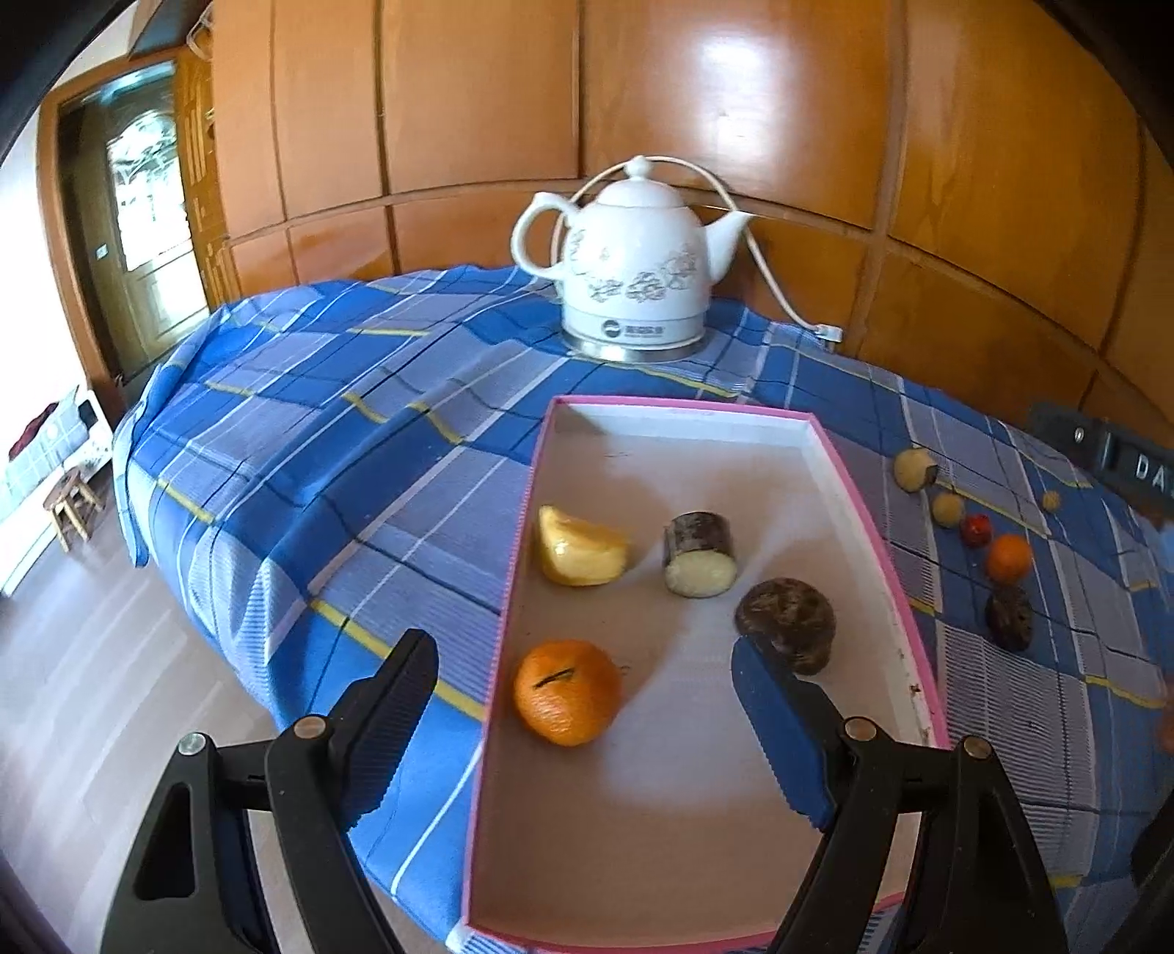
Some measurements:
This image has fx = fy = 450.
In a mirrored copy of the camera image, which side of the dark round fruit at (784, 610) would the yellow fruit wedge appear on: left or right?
right
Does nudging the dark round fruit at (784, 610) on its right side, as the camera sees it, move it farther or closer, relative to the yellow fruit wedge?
closer
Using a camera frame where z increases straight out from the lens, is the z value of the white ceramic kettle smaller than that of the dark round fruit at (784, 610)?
no
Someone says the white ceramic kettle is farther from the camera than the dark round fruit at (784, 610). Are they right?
yes
